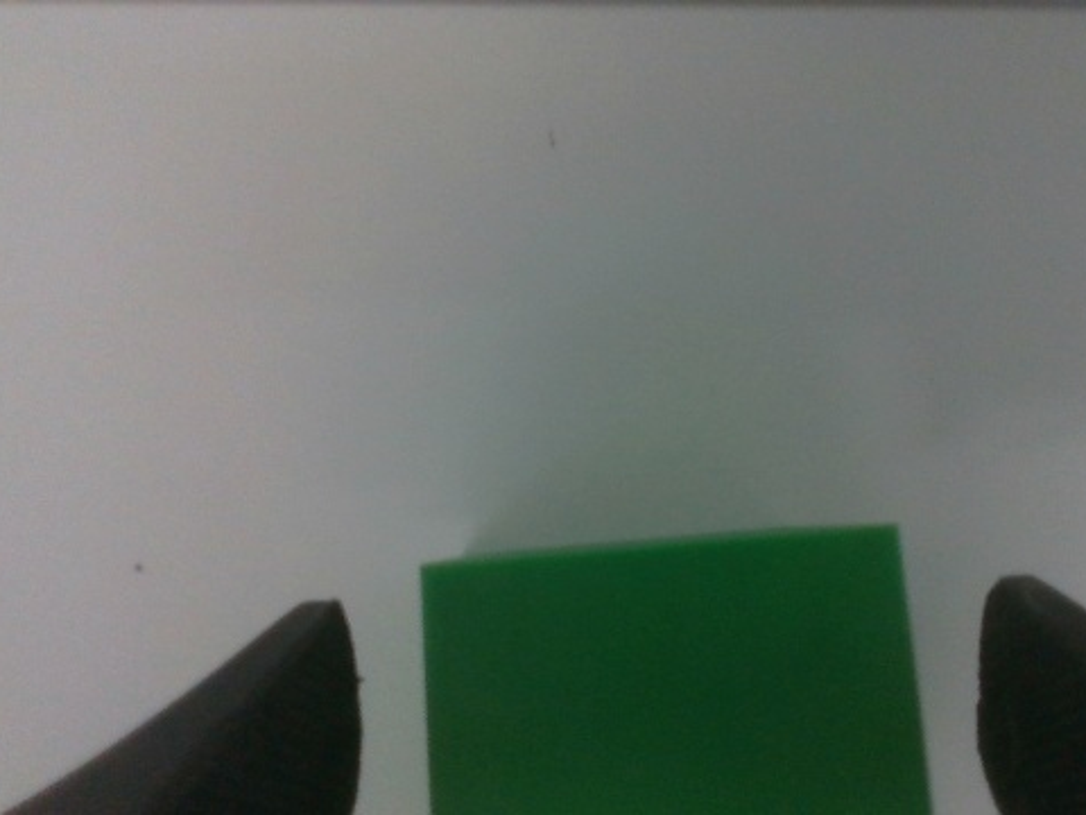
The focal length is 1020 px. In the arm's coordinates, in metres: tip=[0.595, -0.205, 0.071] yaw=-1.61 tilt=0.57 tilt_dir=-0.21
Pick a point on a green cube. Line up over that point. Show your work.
Green cube: at (673, 678)
Where the gripper would land: (685, 657)
Offset right in the picture: about -0.002 m
Offset up in the picture: about -0.002 m
Picture right, in the arm's axes = (cos(yaw), sin(yaw)) = (cos(-1.61), sin(-1.61)) = (-0.039, -0.999)
Picture up, in the arm's axes = (-sin(yaw), cos(yaw)) = (0.999, -0.039)
Move = offset right * picture right + offset up * picture up = -0.002 * (-0.039, -0.999) + (-0.002) * (0.999, -0.039) = (-0.002, 0.002) m
New position = tip + move = (0.595, -0.205) + (-0.002, 0.002) = (0.593, -0.203) m
Distance to move = sqrt((-0.002)^2 + 0.002^2) = 0.003 m
Lined up to begin with (within 0.02 m)? 0.003 < 0.02, so yes
